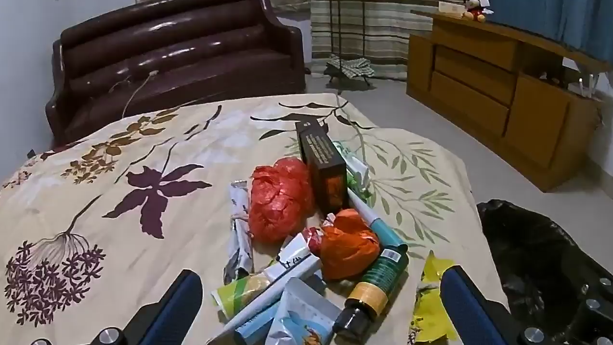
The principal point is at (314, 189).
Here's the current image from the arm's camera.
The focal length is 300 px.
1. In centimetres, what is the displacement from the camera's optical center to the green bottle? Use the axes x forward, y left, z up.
(16.8, -3.3, -6.0)
